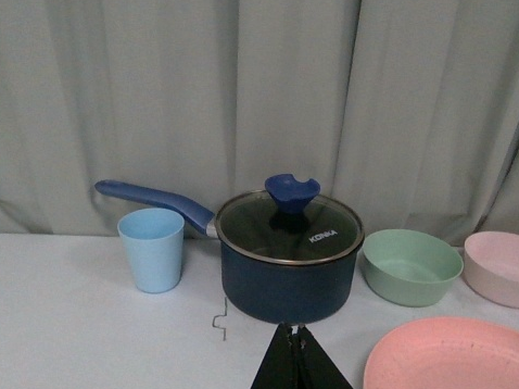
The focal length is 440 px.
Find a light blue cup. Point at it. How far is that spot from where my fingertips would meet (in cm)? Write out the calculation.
Where the fingertips would meet: pixel (281, 327), depth ≈ 10.2 cm
Light blue cup: pixel (151, 259), depth ≈ 49.6 cm
Forward = object depth − fingertip depth = 49.6 − 10.2 = 39.4 cm
Right of the fingertips ≈ -11.5 cm
Down from the fingertips ≈ 0.6 cm
Total distance = √(forward² + right² + down²) = √(39.4² + (-11.5)² + 0.6²) = 41.0 cm
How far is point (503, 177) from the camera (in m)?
0.571
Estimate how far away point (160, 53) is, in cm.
47.5
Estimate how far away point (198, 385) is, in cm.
41.3
